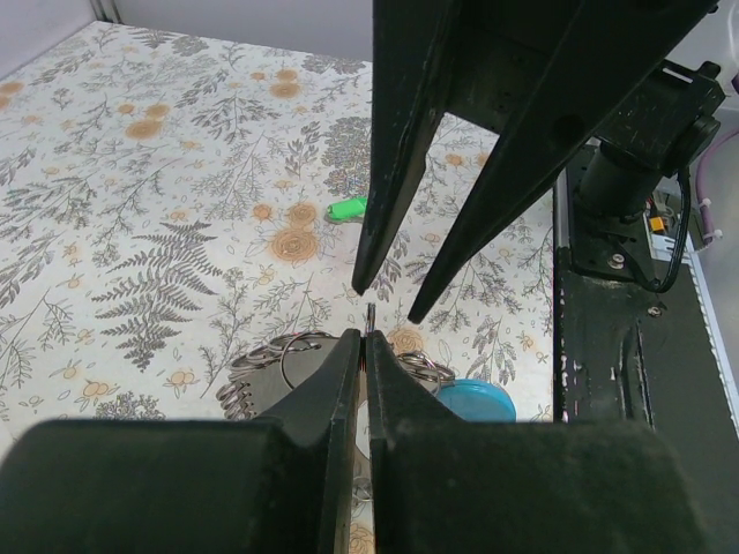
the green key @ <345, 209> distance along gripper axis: 10.0 inches
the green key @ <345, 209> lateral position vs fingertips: left 0.8 inches
